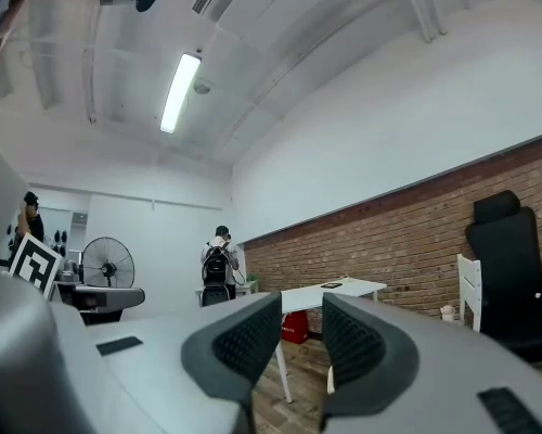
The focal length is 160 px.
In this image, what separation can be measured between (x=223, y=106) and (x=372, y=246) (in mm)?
2687

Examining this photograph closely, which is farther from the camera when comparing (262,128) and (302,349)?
(262,128)

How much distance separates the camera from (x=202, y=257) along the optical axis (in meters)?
1.987

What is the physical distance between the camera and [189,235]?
2706 mm

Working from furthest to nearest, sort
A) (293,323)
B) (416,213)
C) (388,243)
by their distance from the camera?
(293,323) > (388,243) > (416,213)

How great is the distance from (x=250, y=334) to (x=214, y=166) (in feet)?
11.981

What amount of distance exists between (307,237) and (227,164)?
2.523 metres

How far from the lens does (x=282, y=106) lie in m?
2.097

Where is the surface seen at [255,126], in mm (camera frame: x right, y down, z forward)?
(-294, -1470, 2471)

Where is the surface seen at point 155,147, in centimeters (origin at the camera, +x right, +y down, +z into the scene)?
(-219.1, -126.0, 266.3)

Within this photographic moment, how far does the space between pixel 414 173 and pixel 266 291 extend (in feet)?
8.154

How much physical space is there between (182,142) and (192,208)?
1.278 m

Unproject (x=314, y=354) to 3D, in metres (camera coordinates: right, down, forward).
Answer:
(0.387, 1.408, 1.329)

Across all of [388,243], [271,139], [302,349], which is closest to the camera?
[388,243]

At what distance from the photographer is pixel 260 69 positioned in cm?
162.0

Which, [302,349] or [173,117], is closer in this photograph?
[302,349]

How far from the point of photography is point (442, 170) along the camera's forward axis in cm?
73.5

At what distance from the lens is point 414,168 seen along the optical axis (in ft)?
2.968

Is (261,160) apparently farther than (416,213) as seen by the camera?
Yes

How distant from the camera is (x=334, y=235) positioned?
1604 mm

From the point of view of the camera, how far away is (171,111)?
1738mm

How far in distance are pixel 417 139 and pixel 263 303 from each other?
1522 mm

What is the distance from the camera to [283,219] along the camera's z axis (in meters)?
2.064
